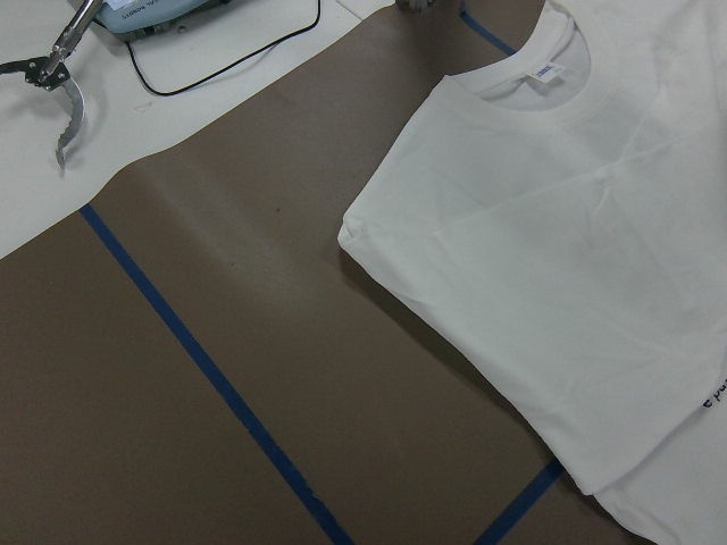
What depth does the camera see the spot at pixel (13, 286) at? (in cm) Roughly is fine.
About 42 centimeters from the camera.
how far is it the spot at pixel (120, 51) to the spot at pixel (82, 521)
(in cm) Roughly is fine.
57 centimeters or so.
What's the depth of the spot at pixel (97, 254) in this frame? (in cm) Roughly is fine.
About 43 centimeters from the camera.
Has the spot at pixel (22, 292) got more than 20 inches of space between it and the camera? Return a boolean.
False
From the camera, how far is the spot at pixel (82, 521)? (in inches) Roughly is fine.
About 13 inches.
